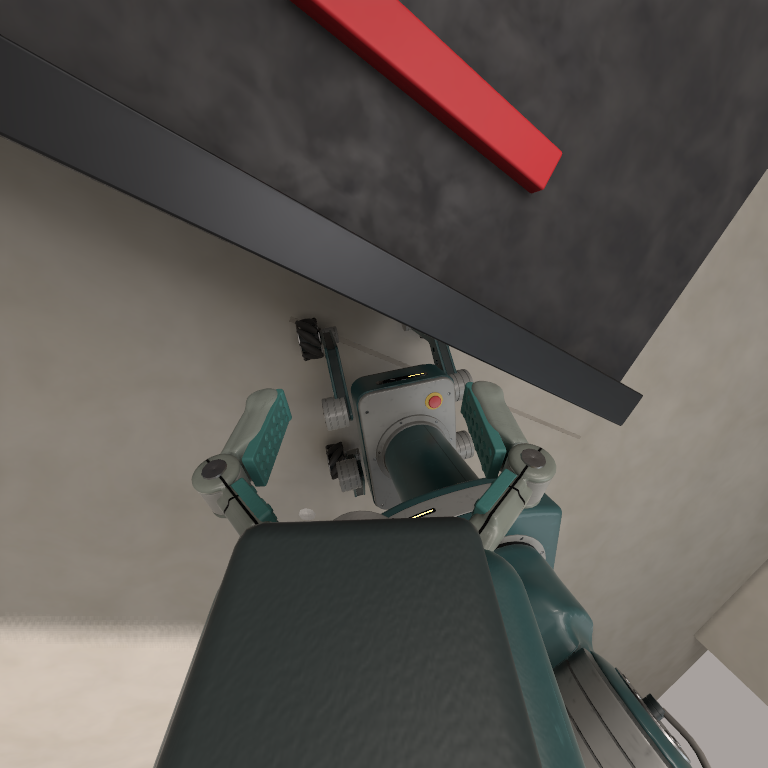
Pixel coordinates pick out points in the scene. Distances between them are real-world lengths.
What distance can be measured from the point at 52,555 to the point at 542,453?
179.1cm

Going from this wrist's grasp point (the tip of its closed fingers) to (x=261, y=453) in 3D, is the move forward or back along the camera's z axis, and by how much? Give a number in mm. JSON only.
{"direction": "back", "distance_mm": 25}

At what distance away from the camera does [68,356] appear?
3.001ft

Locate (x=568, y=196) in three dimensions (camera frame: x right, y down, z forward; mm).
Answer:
(156, -158, 249)

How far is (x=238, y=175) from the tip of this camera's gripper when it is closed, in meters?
0.155

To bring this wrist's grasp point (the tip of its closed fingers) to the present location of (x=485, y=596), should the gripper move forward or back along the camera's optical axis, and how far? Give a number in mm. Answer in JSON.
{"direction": "back", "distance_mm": 89}

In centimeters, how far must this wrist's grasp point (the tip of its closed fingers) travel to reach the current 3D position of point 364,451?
67.6

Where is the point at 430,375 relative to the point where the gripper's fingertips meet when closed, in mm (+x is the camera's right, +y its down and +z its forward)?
(122, -27, 632)

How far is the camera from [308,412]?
1.173 m

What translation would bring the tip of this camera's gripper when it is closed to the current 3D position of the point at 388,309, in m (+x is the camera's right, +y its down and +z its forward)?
(0.007, -0.060, 0.095)

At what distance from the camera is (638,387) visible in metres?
1.582

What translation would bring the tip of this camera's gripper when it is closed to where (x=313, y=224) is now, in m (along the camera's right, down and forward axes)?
(-0.041, -0.106, 0.065)

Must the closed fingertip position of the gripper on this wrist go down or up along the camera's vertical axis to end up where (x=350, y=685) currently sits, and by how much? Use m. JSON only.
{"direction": "down", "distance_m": 0.021}

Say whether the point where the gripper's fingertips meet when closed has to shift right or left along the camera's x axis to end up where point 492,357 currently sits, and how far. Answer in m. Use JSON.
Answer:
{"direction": "right", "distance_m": 0.096}

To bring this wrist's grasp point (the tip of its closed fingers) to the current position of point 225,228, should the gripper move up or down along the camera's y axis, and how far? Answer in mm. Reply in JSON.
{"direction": "up", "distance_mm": 98}

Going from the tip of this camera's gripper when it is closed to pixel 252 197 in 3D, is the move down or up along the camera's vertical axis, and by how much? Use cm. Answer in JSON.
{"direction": "up", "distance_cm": 11.5}

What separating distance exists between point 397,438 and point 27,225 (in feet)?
3.723

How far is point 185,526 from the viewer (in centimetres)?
122.0

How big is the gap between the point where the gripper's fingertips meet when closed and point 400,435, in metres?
0.617

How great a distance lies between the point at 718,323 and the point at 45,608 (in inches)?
133.51
